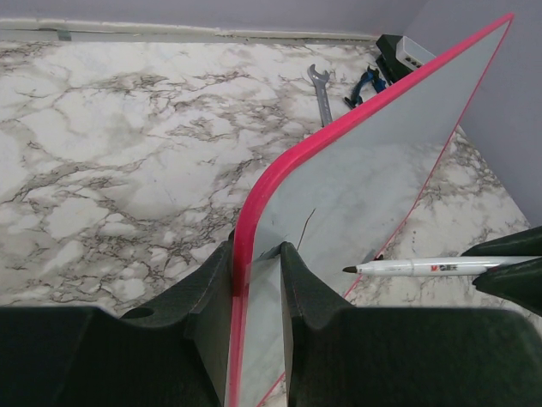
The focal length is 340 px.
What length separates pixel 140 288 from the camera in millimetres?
346

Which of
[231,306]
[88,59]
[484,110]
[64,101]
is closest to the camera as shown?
[231,306]

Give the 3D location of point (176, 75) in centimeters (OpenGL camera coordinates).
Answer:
(-14.1, 19.0, -50.2)

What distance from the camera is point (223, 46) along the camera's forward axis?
57.8cm

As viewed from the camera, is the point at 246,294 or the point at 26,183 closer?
the point at 246,294

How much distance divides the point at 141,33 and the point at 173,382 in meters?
0.573

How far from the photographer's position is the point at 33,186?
13.70 inches

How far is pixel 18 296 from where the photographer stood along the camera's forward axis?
30.0cm

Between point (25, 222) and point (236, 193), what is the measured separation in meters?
0.233

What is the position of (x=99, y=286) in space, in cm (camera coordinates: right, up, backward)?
(-17.1, -8.2, -33.1)

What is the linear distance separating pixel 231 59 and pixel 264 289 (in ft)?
1.668

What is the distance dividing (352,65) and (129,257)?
2.006 feet

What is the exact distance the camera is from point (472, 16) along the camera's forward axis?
2.529 feet

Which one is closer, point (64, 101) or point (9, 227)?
point (9, 227)

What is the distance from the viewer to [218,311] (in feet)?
0.318

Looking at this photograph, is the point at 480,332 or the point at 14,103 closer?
the point at 480,332

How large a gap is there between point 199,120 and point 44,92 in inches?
7.40

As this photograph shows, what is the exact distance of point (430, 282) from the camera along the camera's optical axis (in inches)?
20.82

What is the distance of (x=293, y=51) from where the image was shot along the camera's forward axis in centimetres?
65.9

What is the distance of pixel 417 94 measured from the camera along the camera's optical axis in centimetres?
19.5

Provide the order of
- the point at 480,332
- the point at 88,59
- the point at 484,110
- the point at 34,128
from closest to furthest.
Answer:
the point at 480,332
the point at 34,128
the point at 88,59
the point at 484,110

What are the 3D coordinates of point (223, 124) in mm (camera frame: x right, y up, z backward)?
(-70, 117, -497)
